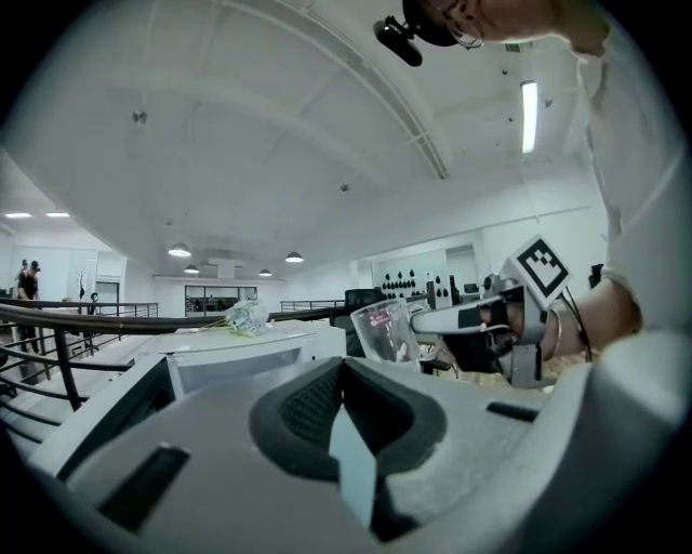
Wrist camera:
Between the spot at pixel x=280, y=221 and the spot at pixel x=389, y=174, the nearer to the camera turns out to be the spot at pixel x=389, y=174.
In terms of distance to the camera, between the spot at pixel x=331, y=207 and the spot at pixel x=274, y=202 the larger belongs to the spot at pixel x=331, y=207.
The depth of the spot at pixel x=258, y=266 is 6.04 meters.
The scene depth at the spot at pixel x=427, y=223 is 3.10 meters.
In camera coordinates, the spot at pixel x=455, y=181 has a depth of 2.62 meters.
The actual distance between the spot at pixel x=258, y=266 and the spot at pixel x=427, y=223 is close to 5.98 meters.
